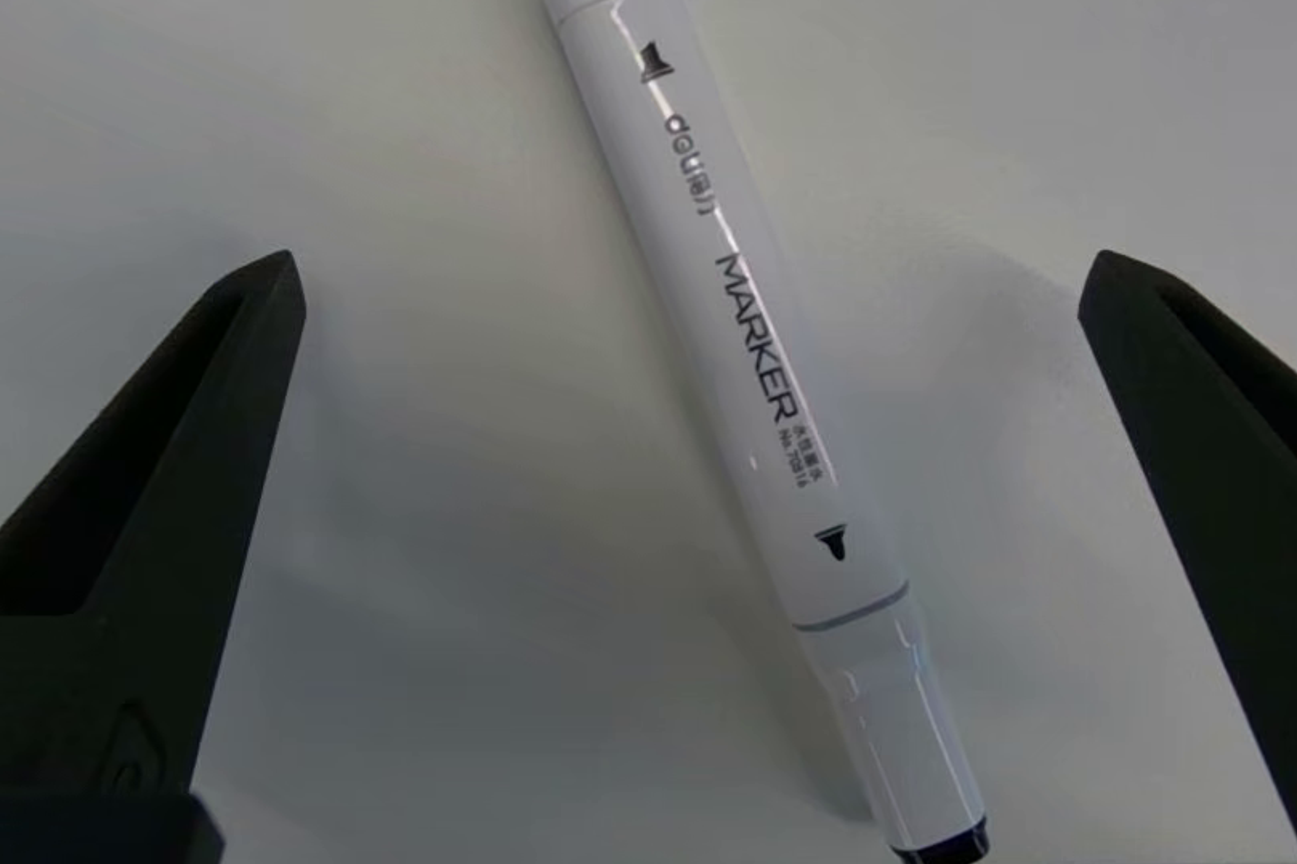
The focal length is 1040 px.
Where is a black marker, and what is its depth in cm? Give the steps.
Pixel: (709, 271)
Endpoints: (669, 322), (789, 276)
Span in pixels = √((789 − 669)² + (322 − 276)²) = 129 px
True span ≈ 1.6 cm
Distance from the camera = focal length × true span ÷ span in pixels = 1040 × 1.6 ÷ 129 = 12.9 cm
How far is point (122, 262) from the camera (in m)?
0.135
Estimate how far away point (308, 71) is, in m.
0.136
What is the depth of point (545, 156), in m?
0.138
